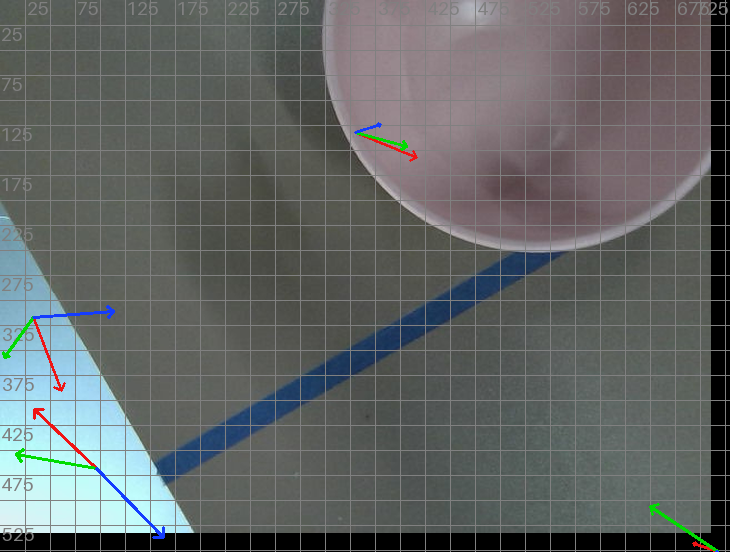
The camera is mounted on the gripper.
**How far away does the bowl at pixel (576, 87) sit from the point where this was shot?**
Around 18.9cm

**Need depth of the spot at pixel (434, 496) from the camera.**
Around 20.0cm

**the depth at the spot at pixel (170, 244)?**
Around 20.3cm

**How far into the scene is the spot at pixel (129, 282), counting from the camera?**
Around 20.4cm

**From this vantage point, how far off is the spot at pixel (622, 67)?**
Around 18.0cm

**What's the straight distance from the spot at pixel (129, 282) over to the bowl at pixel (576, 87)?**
Around 18.7cm

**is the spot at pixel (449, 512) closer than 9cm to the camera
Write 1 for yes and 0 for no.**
0

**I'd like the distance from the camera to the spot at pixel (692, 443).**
Around 19.7cm

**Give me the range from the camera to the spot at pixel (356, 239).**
Around 20.1cm

